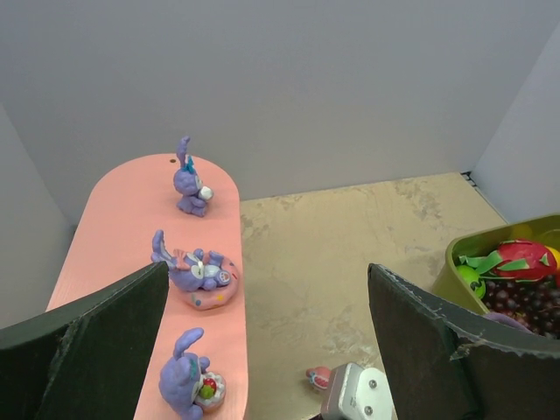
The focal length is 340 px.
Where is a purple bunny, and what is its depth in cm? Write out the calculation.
Location: (187, 183)
Edge pixels: (185, 138), (197, 215)
Size in pixels = √((197 - 185)² + (215 - 138)²) = 78 px
True size ≈ 9.2 cm
Distance = focal length · true size / size in pixels = 340 · 9.2 / 78 = 40.1 cm
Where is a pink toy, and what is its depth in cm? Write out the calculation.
Location: (318, 375)
Edge pixels: (318, 367), (318, 389)
Size in pixels = 389 - 367 = 22 px
True size ≈ 3.7 cm
Distance = focal length · true size / size in pixels = 340 · 3.7 / 22 = 57.2 cm
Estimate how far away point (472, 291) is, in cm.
58.3
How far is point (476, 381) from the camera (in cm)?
6.6
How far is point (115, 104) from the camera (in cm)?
66.6
